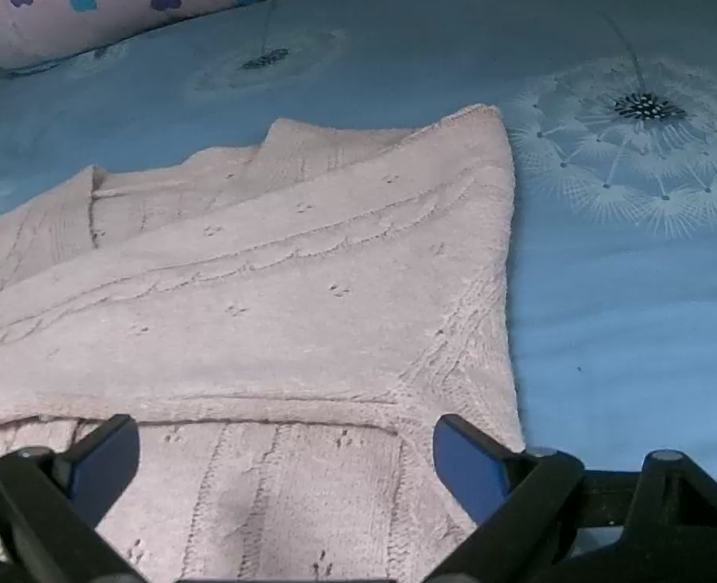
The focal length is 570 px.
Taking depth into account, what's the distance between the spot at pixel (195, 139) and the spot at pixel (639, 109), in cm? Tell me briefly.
Straight line: 32.4 centimeters.
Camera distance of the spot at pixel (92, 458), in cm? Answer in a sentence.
Its depth is about 9.8 centimeters.
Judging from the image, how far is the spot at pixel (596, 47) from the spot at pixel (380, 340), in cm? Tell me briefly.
approx 32.3 centimeters
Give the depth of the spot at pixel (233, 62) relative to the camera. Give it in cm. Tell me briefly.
56.8 centimeters from the camera.
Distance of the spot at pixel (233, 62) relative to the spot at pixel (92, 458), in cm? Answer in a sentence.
I get 54.9 centimeters.
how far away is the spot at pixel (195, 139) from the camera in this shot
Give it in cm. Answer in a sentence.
The depth is 43.0 centimeters.
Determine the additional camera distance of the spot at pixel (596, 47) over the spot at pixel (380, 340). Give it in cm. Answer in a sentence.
It's 17.1 centimeters deeper.
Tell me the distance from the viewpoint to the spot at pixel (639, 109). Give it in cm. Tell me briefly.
Roughly 32.1 centimeters.
